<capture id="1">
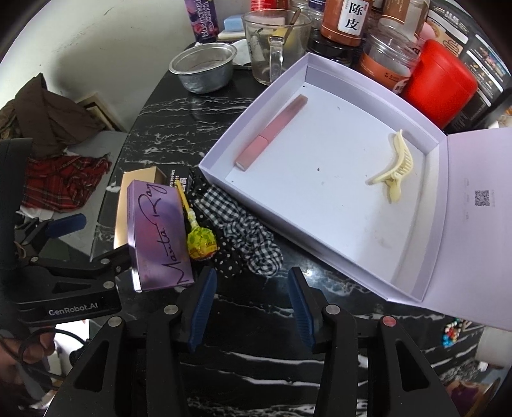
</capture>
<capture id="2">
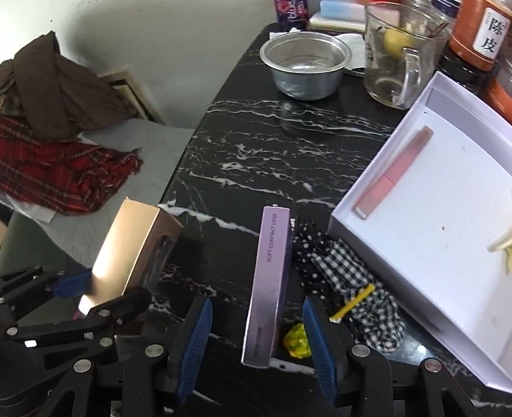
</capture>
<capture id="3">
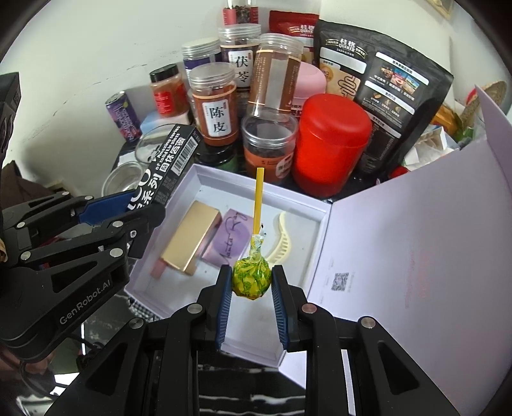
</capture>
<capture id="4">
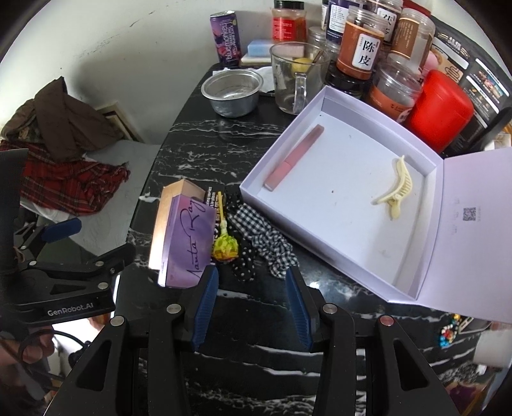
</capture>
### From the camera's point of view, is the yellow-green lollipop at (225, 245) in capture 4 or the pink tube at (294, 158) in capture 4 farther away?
Between the pink tube at (294, 158) in capture 4 and the yellow-green lollipop at (225, 245) in capture 4, the one lying at greater depth is the pink tube.

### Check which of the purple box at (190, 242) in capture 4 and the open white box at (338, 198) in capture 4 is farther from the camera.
Ranking the purple box at (190, 242) in capture 4 and the open white box at (338, 198) in capture 4 by depth, the farther comes out as the open white box.

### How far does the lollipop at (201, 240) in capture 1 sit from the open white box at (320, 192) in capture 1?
The segment joining the open white box at (320, 192) in capture 1 and the lollipop at (201, 240) in capture 1 has a length of 12.4 centimeters.

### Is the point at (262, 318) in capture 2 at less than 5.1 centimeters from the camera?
nope

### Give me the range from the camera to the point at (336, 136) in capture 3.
The point at (336, 136) in capture 3 lies at roughly 21.0 centimeters from the camera.

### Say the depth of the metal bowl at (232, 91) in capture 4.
The range from the camera to the metal bowl at (232, 91) in capture 4 is 30.6 centimeters.

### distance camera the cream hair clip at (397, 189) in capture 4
The depth at the cream hair clip at (397, 189) in capture 4 is 21.1 centimeters.

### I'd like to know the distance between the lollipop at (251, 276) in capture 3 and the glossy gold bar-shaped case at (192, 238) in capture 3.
Going straight from the lollipop at (251, 276) in capture 3 to the glossy gold bar-shaped case at (192, 238) in capture 3 covers 17.5 centimeters.

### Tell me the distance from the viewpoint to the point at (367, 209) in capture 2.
The camera's distance to the point at (367, 209) in capture 2 comes out to 19.3 centimeters.

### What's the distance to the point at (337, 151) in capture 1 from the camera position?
From the lens, the point at (337, 151) in capture 1 is about 20.3 centimeters away.

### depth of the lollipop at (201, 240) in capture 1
Looking through the camera, the lollipop at (201, 240) in capture 1 is about 16.0 centimeters away.

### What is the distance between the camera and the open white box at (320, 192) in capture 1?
Along the camera's viewing axis, the open white box at (320, 192) in capture 1 is 19.2 centimeters out.

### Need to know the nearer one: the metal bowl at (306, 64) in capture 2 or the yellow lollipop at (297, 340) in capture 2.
For the metal bowl at (306, 64) in capture 2 versus the yellow lollipop at (297, 340) in capture 2, closer to the camera is the yellow lollipop.

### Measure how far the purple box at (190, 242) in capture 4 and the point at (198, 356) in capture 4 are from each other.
The purple box at (190, 242) in capture 4 and the point at (198, 356) in capture 4 sit about 14.3 centimeters from each other.

